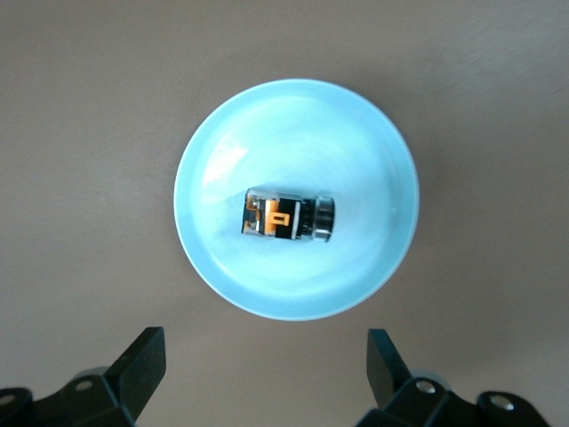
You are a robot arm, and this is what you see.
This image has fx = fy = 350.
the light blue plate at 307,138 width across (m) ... 0.18
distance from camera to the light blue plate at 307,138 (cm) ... 26
